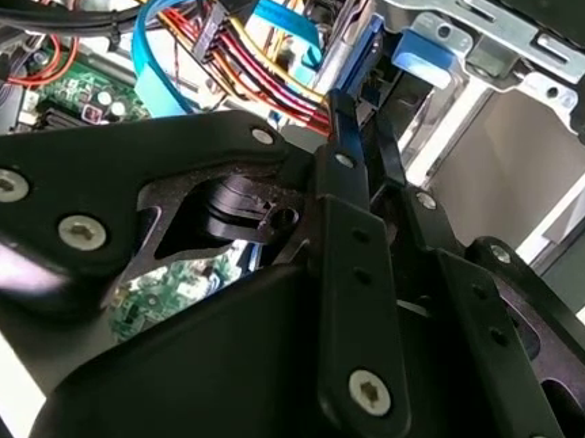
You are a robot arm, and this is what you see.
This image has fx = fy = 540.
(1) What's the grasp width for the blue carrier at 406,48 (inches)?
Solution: 0.4 inches
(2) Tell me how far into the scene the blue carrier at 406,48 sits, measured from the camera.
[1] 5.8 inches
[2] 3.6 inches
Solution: 1
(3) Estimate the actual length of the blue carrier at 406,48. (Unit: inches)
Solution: 0.7 inches
